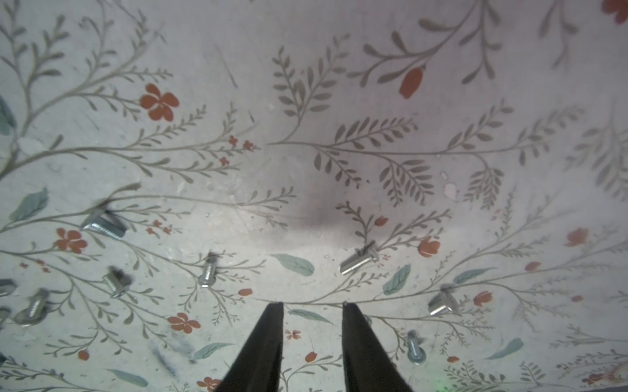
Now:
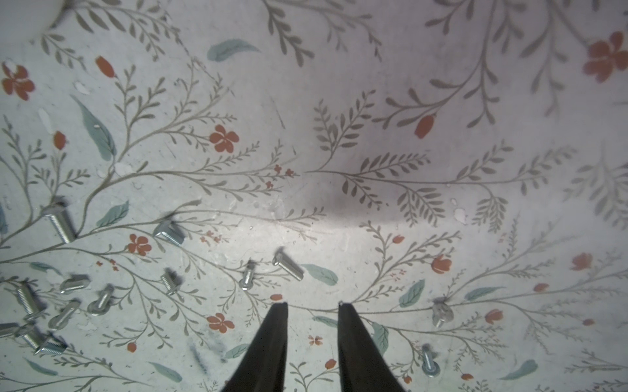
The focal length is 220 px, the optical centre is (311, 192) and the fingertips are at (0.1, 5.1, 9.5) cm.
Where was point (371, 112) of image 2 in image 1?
[346, 64]
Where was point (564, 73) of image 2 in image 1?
[578, 10]
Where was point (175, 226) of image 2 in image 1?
[112, 217]
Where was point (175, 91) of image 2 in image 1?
[83, 36]
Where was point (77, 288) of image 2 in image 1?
[2, 295]
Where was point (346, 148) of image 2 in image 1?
[316, 112]
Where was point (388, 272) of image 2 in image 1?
[370, 258]
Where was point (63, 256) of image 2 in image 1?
out of view
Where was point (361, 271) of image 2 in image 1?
[340, 259]
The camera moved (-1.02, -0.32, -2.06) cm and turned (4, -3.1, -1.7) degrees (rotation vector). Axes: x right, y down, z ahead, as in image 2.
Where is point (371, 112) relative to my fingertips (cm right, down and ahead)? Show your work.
Match in image 1: (346, 64)
Lens distortion: small
With the camera's turn undone = (346, 64) rotated by (-4, 3.1, 1.7) degrees = (360, 84)
Parallax in y = 84 - 112 = -28 px
Pixels from centre = 84 - 192 = -108 px
Depth = (focal length * move down - pixels from centre * move ahead) / parallax = (220 * (-0.32) - (-108) * (-2.06)) / (-28) = (-70.4 - 222.48) / (-28) = -292.88 / (-28) = 10.5 cm
Right of the camera ≈ 2.9 cm
Down from the camera ≈ -3.5 cm
Offset = (right, down, depth) - fingertips = (2.9, -3.5, 10.5) - (0.1, 5.1, 9.5) = (2.8, -8.6, 1.0) cm
Between the fingers? no
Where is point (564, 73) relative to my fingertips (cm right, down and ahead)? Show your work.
Match in image 1: (578, 10)
Lens distortion: small
With the camera's turn undone = (578, 10) rotated by (-4, 3.1, 1.7) degrees = (599, 31)
Parallax in y = 31 - 73 = -42 px
Pixels from centre = 31 - 192 = -161 px
Depth = (focal length * move down - pixels from centre * move ahead) / parallax = (220 * (-0.32) - (-161) * (-2.06)) / (-42) = (-70.4 - 331.66) / (-42) = -402.06 / (-42) = 9.6 cm
Right of the camera ≈ 11.1 cm
Down from the camera ≈ -4.8 cm
Offset = (right, down, depth) - fingertips = (11.1, -4.8, 9.6) - (0.1, 5.1, 9.5) = (11.0, -9.9, 0.1) cm
Between the fingers? no
